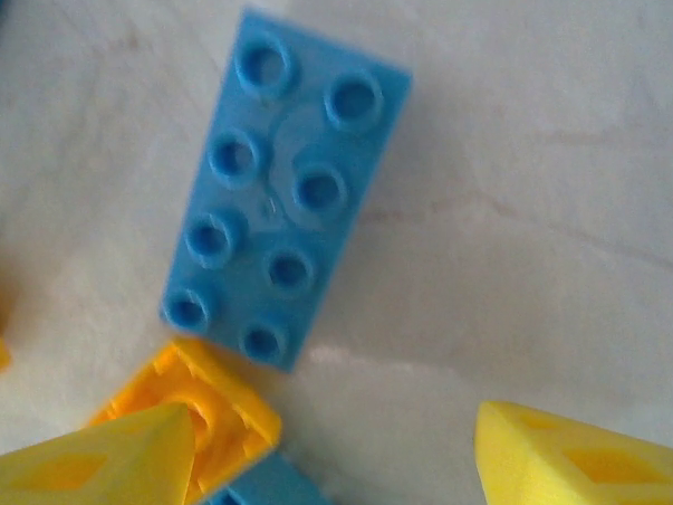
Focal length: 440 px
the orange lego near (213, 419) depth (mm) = 95
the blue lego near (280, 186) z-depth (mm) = 79
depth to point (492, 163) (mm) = 94
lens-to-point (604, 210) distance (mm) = 94
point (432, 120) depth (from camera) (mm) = 93
